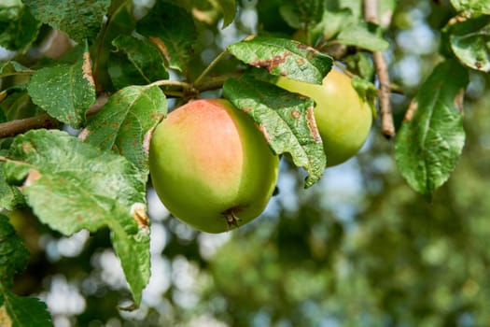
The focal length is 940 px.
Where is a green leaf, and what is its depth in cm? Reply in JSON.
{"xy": [84, 193], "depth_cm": 43.6}
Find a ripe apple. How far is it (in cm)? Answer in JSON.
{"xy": [212, 165], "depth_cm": 50.6}
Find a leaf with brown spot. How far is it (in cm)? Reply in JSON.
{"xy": [433, 130], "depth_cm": 60.7}
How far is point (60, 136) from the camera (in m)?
0.463
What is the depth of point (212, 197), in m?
0.511
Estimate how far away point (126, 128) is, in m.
0.489
